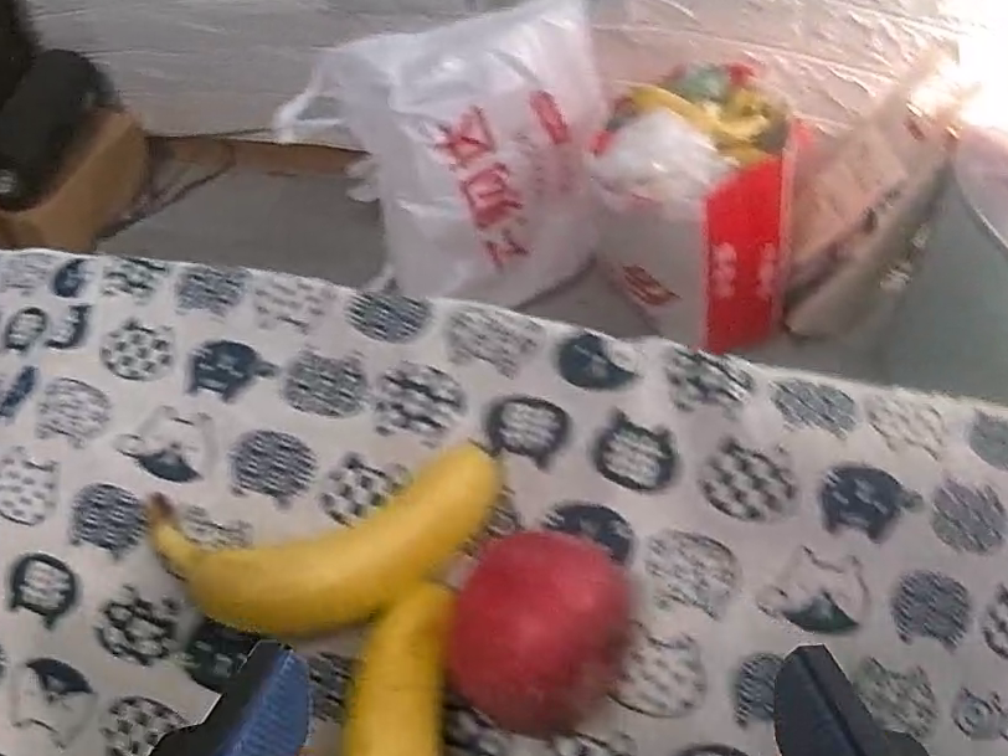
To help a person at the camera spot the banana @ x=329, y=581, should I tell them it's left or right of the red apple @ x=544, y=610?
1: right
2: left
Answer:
2
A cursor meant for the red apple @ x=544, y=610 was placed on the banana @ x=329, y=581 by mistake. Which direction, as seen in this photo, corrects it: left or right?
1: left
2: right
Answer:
2
